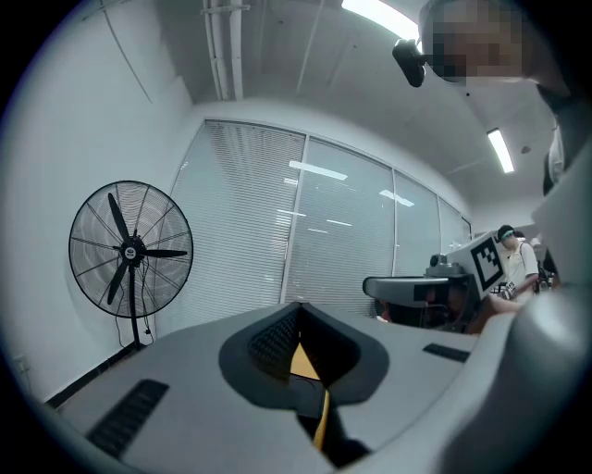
- distance camera to the blinds seen at column 320, row 172 (cm): 121.0
- point column 361, row 299 distance from lens (cm): 114.0
- point column 298, row 188 vs point column 230, row 250 nearer camera: point column 230, row 250
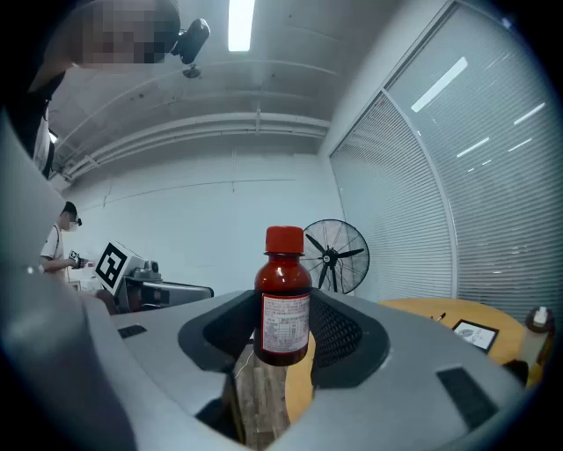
- distance camera to point column 261, row 284 (cm): 10.1
- the small bottle seen at column 283, row 299 distance from lens (cm): 9.4
- point column 347, row 162 vs point column 282, row 147 nearer camera: point column 347, row 162
